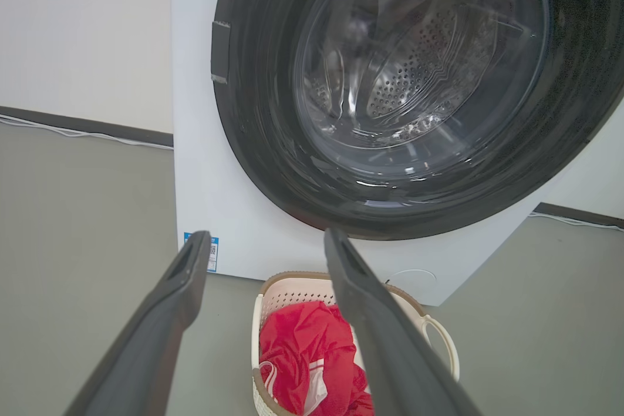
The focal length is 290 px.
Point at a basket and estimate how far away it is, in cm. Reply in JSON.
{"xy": [292, 287], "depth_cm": 52.6}
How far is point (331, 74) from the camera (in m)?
0.414
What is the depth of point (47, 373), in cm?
43.8
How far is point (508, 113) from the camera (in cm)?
40.2
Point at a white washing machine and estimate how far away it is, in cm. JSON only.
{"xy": [388, 112], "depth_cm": 44.7}
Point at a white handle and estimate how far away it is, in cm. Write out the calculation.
Position in the image: (257, 302)
Edges: (254, 368), (258, 294)
Apparent size = √((258 − 254)² + (368 − 294)²) = 74 px
Real size ≈ 11.5 cm
Distance = focal length × real size / apparent size = 290 × 11.5 / 74 = 45.1 cm
